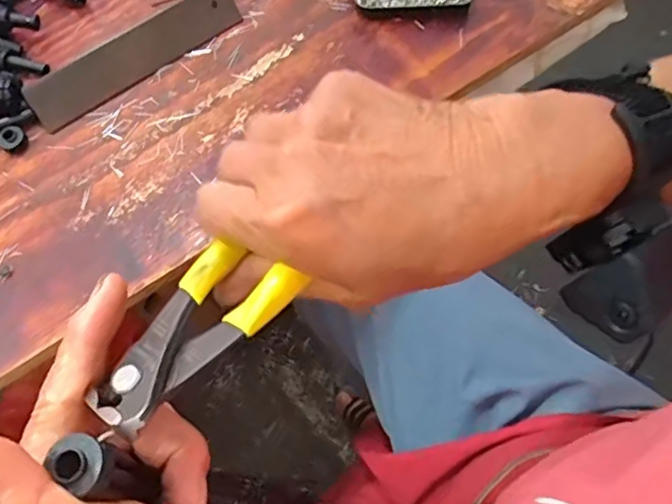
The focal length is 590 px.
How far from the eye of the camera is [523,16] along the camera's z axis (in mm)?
474

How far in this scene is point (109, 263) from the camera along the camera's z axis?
37.6 centimetres

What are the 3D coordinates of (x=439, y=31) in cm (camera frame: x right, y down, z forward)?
(7.9, -17.1, 46.2)

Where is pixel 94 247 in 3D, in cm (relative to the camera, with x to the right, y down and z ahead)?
(-16.0, -0.3, 38.1)

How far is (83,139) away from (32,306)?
0.127 m

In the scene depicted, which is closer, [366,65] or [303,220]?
[303,220]

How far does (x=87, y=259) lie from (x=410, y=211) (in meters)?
0.258

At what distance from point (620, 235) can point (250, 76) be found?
29.5 cm

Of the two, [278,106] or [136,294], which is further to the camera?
[278,106]

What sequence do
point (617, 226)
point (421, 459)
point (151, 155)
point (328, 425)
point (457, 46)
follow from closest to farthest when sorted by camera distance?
1. point (617, 226)
2. point (151, 155)
3. point (457, 46)
4. point (421, 459)
5. point (328, 425)

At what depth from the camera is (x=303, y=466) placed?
41.20 inches

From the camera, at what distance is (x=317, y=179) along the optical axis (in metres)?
0.197

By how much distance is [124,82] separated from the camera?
439mm

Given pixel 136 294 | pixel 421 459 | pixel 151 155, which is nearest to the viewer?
pixel 136 294

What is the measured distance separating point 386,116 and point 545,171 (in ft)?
0.188

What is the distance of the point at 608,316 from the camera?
0.771ft

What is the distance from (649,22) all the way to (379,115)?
41.1 centimetres

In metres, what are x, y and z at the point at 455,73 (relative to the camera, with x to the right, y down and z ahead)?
(0.089, -0.135, 0.449)

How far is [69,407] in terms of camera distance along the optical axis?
19.4 centimetres

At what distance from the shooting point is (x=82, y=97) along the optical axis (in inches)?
16.78

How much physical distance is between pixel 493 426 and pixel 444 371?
54 millimetres

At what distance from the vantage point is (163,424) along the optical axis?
0.707 ft

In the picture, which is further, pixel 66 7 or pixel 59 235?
pixel 66 7
